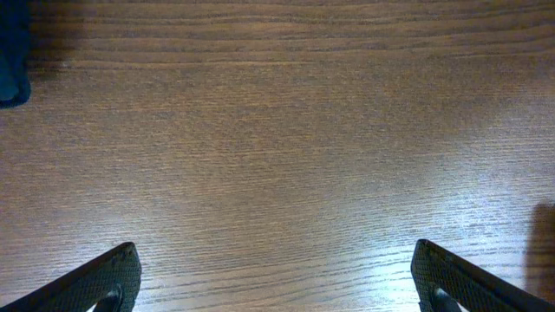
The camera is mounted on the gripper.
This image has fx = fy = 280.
**Please give the horizontal and the vertical move that line up the jaws with the dark garment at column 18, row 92.**
left 12.6 cm, then up 4.0 cm

**how far in front of the tool tip is the dark garment, along the approach**
6.5 cm

